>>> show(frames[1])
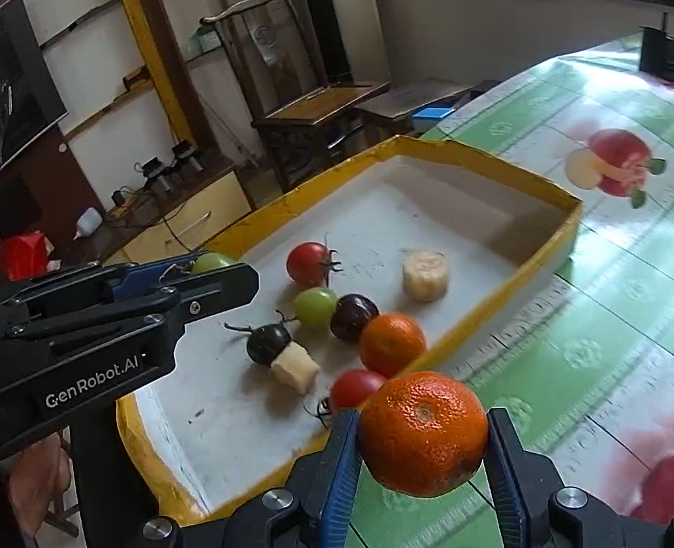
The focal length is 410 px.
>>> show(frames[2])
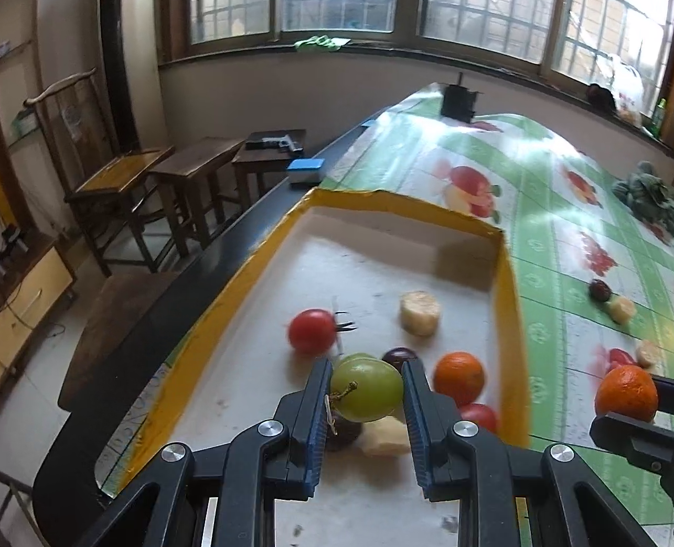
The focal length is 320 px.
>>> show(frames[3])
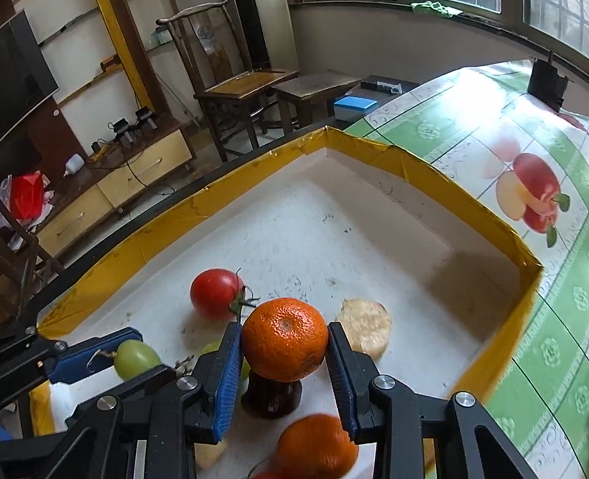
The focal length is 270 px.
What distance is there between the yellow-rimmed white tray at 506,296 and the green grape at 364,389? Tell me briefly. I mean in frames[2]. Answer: Roughly 6.5 in in a straight line.
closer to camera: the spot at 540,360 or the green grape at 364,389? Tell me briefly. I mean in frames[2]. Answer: The green grape at 364,389.
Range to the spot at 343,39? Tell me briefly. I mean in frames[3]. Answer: Close to 50.2 in.
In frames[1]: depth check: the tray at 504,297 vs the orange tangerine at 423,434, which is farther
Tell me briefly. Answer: The tray, by depth.
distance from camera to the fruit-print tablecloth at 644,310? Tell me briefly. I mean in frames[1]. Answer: 7.8 in or so.
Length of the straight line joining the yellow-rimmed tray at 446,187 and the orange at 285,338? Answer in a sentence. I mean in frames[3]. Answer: They're about 5.0 in apart.
